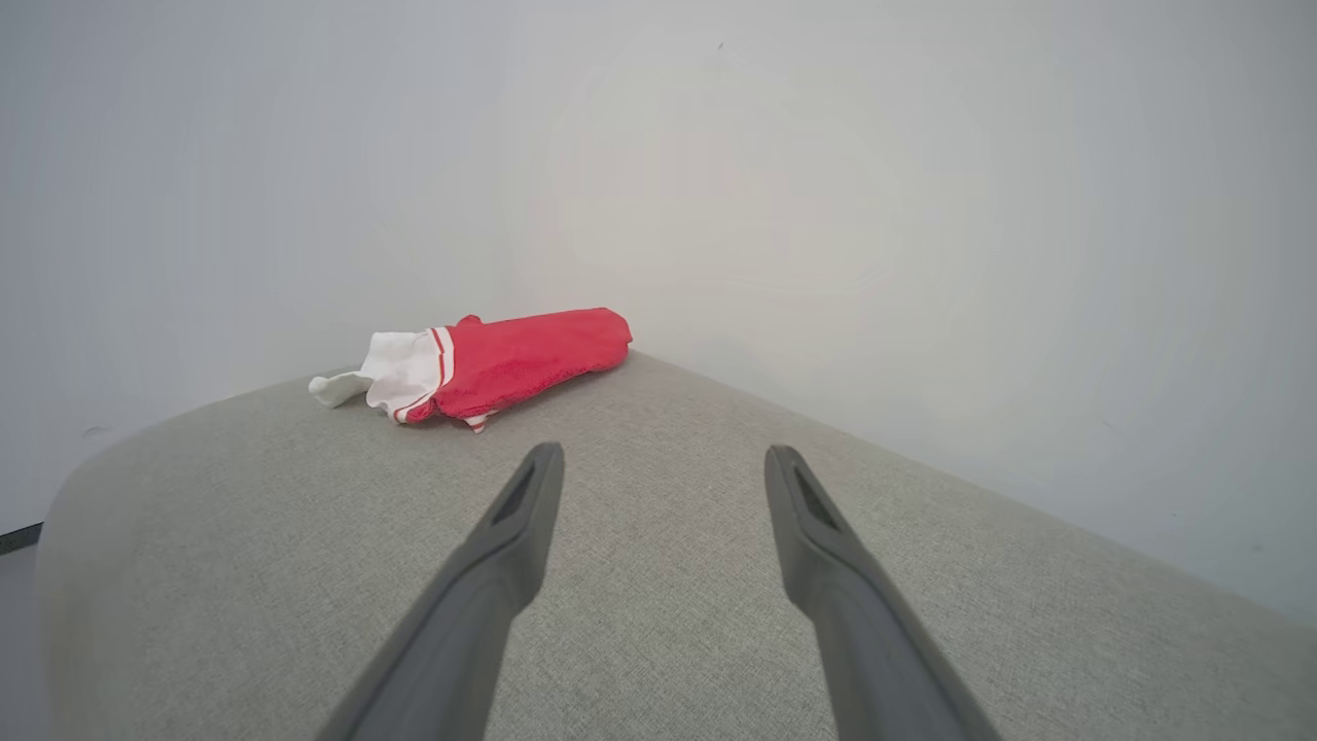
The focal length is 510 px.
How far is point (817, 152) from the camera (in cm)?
55.0
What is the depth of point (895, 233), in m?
0.524
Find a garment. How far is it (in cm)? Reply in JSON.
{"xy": [464, 368], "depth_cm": 40.5}
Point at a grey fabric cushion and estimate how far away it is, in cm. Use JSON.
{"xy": [253, 531], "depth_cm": 30.2}
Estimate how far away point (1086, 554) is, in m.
0.307
